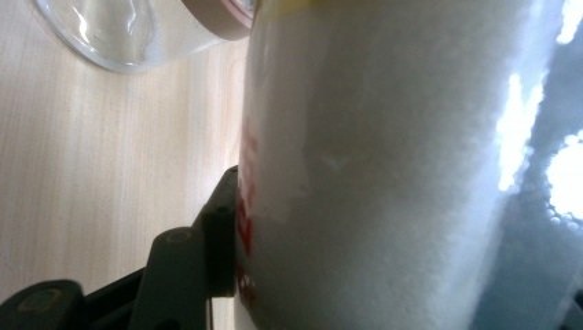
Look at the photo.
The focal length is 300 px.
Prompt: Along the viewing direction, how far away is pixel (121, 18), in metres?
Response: 0.181 metres

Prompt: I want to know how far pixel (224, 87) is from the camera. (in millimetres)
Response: 270 millimetres

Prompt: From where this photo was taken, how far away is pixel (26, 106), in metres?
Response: 0.132 metres

